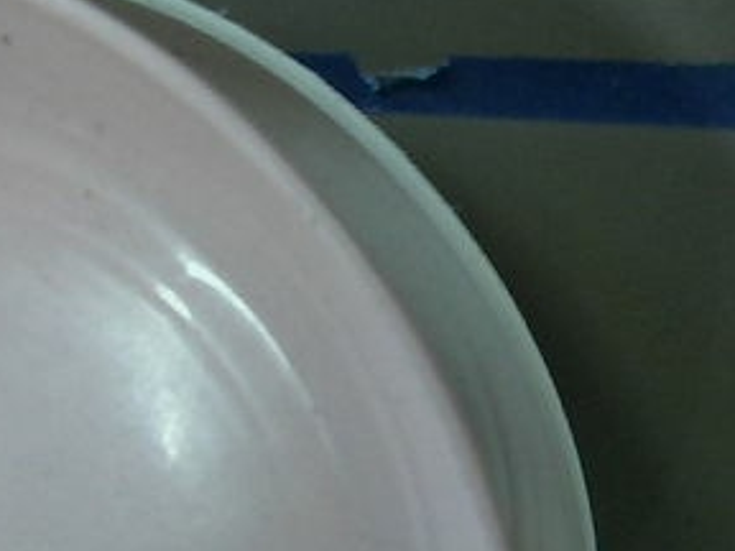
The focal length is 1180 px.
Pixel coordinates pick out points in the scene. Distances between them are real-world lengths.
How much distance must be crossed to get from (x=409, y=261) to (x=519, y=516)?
38mm

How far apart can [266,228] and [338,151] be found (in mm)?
15

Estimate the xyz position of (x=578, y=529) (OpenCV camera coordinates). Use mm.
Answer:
(31, 37, 173)

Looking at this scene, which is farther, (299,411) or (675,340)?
(675,340)

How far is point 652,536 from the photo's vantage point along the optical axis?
20.2 cm

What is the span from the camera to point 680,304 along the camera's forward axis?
189 mm

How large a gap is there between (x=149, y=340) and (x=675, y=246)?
0.273ft

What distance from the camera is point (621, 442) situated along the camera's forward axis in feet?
0.654

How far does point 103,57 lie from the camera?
0.156 meters

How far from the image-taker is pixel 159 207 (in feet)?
0.553

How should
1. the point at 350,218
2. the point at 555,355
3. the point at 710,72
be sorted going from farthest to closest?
the point at 555,355
the point at 710,72
the point at 350,218

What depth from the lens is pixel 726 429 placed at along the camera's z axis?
0.630 ft

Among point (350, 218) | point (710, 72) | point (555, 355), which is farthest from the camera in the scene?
point (555, 355)

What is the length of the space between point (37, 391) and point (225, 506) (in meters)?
0.035

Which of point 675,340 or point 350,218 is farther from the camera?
point 675,340

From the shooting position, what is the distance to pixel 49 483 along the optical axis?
18.7 cm

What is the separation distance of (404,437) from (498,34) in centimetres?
6.8

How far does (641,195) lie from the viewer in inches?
7.34

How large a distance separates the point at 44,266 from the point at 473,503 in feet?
0.248

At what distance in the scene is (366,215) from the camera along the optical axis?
0.158 metres

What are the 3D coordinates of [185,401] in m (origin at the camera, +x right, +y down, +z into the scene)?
(-0.027, 0.019, 0.176)

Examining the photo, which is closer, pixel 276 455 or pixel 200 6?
pixel 276 455

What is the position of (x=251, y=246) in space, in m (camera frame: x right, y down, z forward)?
(-0.016, -0.004, 0.162)
